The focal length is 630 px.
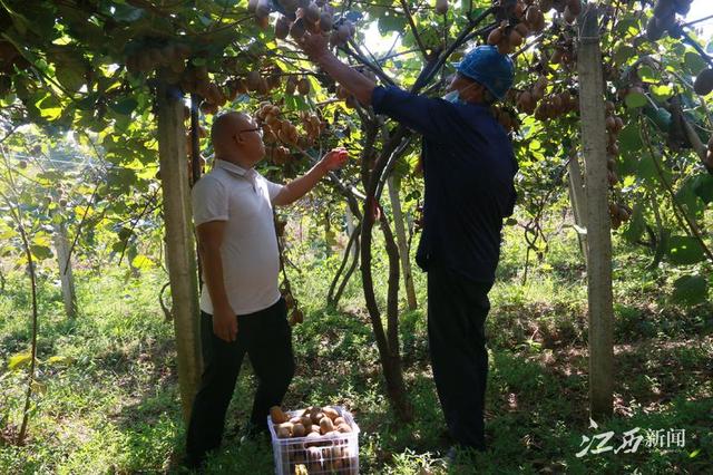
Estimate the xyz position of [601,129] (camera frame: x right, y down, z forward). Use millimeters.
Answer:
(1118, -492, 2879)

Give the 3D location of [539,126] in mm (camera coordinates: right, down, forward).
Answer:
(1402, -848, 4816)

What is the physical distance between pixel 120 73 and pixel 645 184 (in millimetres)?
2771

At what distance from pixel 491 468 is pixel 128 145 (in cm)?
243

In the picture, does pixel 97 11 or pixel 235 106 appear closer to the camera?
pixel 97 11

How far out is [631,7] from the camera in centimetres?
293

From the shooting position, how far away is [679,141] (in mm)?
2887

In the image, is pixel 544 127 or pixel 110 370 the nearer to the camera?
pixel 544 127

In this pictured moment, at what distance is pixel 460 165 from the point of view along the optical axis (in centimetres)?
255

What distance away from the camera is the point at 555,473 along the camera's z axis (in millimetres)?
2607

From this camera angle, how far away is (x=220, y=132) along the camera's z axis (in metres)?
2.83

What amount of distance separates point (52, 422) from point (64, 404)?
1.52ft

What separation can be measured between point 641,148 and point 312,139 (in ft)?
5.72

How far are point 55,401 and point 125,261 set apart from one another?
27.7 feet

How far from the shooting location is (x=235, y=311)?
9.00 feet

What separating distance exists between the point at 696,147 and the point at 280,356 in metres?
2.01

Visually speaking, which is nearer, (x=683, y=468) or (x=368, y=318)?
(x=683, y=468)

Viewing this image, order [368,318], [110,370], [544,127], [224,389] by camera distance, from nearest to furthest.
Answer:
[224,389]
[544,127]
[110,370]
[368,318]

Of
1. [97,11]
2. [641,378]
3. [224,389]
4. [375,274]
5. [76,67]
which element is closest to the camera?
[97,11]

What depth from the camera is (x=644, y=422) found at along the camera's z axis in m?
2.77

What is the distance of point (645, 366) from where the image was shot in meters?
4.22

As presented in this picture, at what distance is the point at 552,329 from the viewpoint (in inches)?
217

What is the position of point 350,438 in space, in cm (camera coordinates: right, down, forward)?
(-2, 79, 246)
